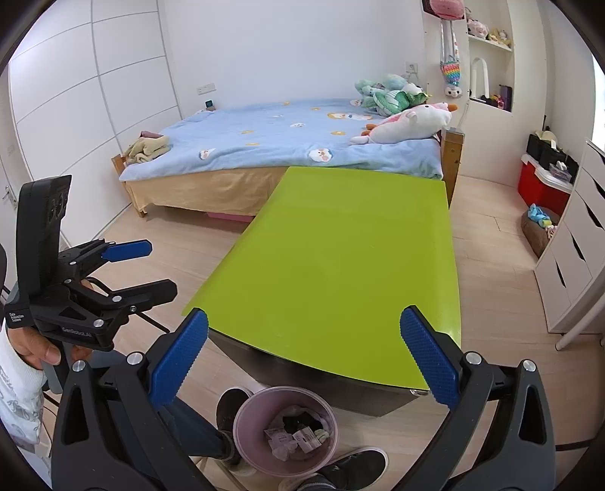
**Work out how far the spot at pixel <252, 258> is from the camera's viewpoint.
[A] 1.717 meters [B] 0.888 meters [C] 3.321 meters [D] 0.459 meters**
D

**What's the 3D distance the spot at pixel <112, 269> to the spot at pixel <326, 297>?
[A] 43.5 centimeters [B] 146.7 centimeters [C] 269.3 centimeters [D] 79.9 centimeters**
B

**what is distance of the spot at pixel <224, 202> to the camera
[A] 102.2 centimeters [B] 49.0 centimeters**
A

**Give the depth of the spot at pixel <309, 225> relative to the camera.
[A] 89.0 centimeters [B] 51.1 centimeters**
B

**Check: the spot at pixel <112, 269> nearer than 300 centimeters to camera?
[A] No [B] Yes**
B

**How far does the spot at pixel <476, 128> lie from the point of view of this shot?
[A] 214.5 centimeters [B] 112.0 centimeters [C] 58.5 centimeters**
B

